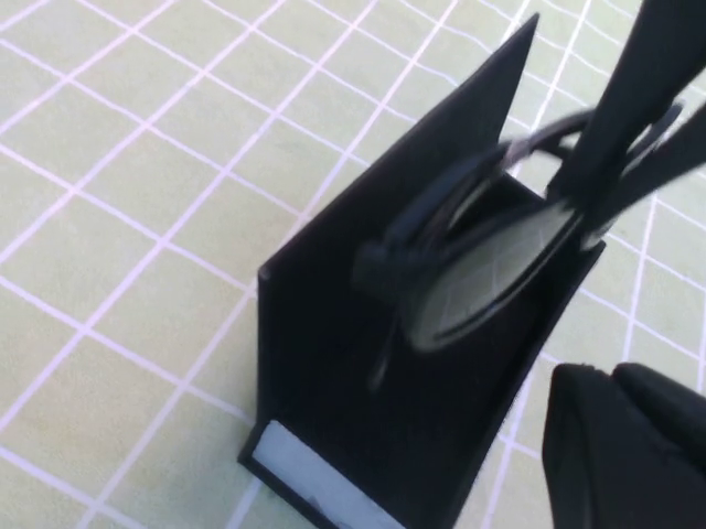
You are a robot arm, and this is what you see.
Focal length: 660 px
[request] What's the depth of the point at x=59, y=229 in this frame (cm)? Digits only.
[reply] 25.0
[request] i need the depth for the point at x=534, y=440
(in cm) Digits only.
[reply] 26.5
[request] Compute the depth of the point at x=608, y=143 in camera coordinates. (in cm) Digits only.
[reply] 13.6
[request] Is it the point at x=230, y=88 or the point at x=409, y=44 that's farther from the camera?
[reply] point at x=409, y=44
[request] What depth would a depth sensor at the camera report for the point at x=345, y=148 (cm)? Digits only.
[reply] 32.0
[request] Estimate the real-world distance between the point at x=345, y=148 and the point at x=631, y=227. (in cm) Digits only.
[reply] 16.4
